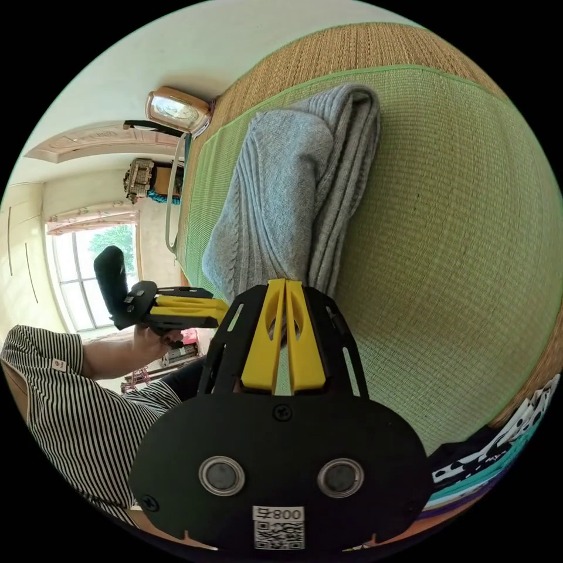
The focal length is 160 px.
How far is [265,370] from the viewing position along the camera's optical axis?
63 mm

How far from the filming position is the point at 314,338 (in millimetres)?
77

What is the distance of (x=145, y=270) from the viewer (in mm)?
2367

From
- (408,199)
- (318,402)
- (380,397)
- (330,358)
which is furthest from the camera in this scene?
(380,397)

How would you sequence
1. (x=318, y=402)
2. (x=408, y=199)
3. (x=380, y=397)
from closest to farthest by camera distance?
(x=318, y=402) → (x=408, y=199) → (x=380, y=397)

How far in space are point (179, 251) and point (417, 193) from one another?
3.733ft

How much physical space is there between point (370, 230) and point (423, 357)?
146 mm

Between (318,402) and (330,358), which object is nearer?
(318,402)

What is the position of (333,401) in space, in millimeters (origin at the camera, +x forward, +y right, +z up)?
(47, 18, -40)

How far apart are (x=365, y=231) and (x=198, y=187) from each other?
70.6cm

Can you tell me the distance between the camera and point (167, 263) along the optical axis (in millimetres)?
2644

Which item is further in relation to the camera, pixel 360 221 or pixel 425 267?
pixel 360 221

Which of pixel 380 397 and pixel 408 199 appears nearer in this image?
pixel 408 199

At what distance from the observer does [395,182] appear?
12.2 cm

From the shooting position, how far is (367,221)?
6.04 inches

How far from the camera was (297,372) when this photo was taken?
63mm

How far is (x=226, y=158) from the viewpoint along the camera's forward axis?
1.195 ft

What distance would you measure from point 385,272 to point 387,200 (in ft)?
0.242

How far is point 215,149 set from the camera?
0.419 meters

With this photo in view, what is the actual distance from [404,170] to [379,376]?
22.7cm

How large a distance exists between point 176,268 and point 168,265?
0.178 meters

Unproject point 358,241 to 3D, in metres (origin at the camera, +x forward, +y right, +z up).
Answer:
(0.165, 0.081, 0.049)

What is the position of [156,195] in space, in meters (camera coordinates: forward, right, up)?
(1.598, -1.705, 1.209)
